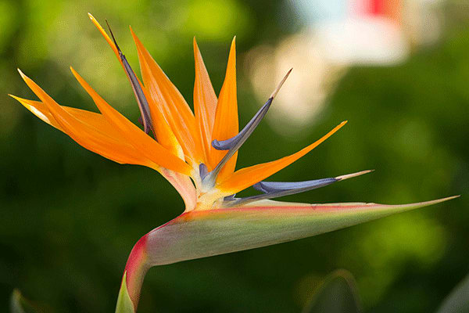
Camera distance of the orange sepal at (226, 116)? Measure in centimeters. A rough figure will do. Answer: About 43 cm.
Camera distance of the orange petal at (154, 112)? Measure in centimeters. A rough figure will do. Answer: About 43 cm.
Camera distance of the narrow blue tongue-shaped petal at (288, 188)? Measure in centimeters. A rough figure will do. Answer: About 40 cm.
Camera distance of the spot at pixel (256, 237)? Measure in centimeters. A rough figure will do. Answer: About 40 cm.
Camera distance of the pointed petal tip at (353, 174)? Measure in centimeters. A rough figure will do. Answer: About 40 cm.
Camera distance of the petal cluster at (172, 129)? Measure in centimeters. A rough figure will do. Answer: About 44 cm.
